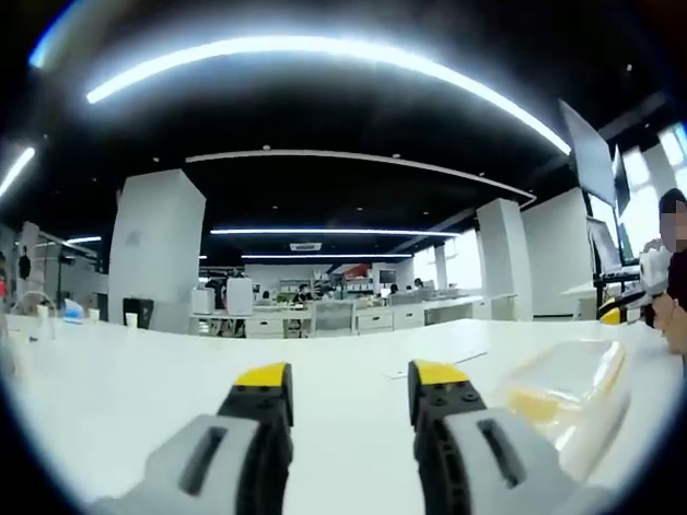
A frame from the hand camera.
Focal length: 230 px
<question>Of point column 220, row 247 and point column 209, row 409, which lies nearer to the camera?</question>
<answer>point column 209, row 409</answer>
<question>Of point column 525, row 253 and point column 205, row 244, which lies nearer to the camera?</question>
<answer>point column 525, row 253</answer>
<question>Of point column 422, row 126 and point column 504, row 198, which lies nearer to the camera?</question>
<answer>point column 422, row 126</answer>
<question>What's the camera's distance to point column 350, row 225 (m)?</question>
<answer>~4.97 meters</answer>
<question>If you measured straight from point column 209, row 409 to point column 205, row 244 with a ruler, what would you get (m)?</question>
<answer>~5.73 meters</answer>
